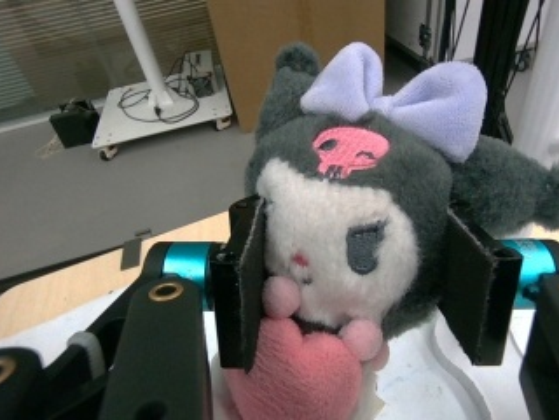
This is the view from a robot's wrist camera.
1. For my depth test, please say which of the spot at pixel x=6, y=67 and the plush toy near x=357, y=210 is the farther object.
the spot at pixel x=6, y=67
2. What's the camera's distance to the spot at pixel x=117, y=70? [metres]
2.25 m
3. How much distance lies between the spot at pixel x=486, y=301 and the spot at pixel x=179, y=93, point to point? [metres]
2.16 m
